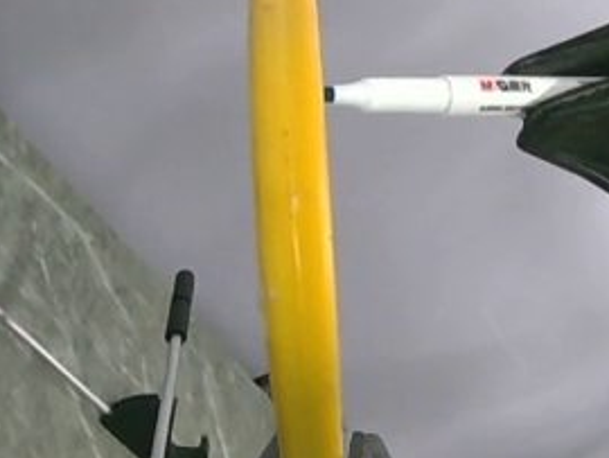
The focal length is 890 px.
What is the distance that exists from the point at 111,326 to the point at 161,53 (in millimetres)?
179

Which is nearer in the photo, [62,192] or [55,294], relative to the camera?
[55,294]

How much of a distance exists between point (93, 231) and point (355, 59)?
0.209 metres

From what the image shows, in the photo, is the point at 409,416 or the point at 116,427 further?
the point at 409,416

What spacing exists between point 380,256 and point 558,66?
460 millimetres

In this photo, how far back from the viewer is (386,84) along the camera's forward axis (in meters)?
0.211

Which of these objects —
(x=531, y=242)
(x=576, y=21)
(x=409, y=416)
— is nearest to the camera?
(x=576, y=21)

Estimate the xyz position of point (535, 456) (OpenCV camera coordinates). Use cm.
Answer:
(22.1, 21.7, 81.0)

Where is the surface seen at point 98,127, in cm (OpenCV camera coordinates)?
(-13.8, -6.6, 62.2)

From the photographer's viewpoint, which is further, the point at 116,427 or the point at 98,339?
the point at 98,339

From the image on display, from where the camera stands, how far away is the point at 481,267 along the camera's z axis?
2.270 feet

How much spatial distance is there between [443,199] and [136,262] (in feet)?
0.744

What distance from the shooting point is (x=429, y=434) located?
0.793 m

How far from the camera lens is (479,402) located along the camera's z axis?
0.773 m

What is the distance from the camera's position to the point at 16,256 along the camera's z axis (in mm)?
525

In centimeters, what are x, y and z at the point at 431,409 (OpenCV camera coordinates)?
(11.4, 16.2, 77.5)

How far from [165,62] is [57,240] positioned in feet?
0.445

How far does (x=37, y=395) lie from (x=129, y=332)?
4.33 inches

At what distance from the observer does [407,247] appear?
2.239 ft

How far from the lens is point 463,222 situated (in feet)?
2.197

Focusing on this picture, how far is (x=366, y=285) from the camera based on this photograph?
70.1 cm

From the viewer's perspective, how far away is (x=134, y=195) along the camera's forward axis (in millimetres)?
651

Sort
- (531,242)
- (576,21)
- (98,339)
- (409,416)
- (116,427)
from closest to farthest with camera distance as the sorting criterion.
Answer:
(116,427) < (98,339) < (576,21) < (531,242) < (409,416)
